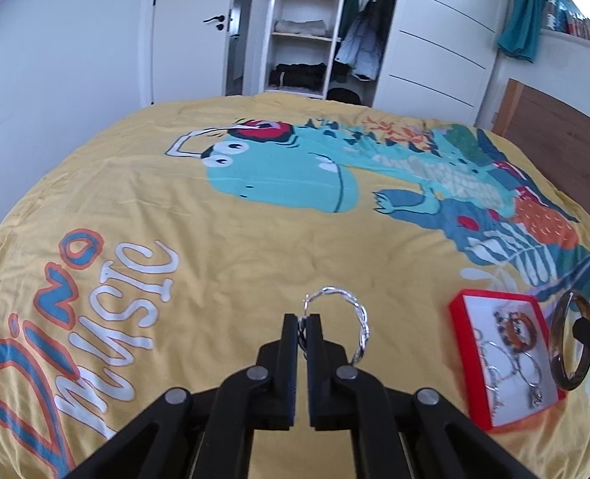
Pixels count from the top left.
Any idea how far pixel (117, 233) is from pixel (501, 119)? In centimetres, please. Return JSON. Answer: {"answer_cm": 176.9}
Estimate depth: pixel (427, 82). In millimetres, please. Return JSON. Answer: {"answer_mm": 1219}
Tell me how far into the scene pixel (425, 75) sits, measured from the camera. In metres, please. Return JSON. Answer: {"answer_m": 1.188}
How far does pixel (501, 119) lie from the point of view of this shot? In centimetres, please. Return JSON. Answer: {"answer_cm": 105.4}
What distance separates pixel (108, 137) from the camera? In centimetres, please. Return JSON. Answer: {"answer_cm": 68.9}
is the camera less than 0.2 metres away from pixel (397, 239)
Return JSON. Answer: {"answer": false}
